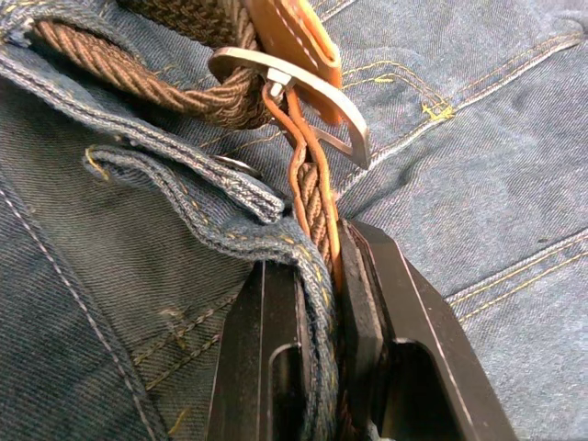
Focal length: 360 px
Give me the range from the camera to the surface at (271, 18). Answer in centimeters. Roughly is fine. 8 centimeters
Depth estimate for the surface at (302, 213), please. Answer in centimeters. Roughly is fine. 7 centimeters
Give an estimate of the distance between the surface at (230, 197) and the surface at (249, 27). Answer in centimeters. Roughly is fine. 4 centimeters
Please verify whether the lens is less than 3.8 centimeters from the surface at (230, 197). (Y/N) N
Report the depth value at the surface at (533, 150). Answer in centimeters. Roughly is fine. 17 centimeters
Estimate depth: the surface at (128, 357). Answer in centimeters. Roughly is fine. 9 centimeters
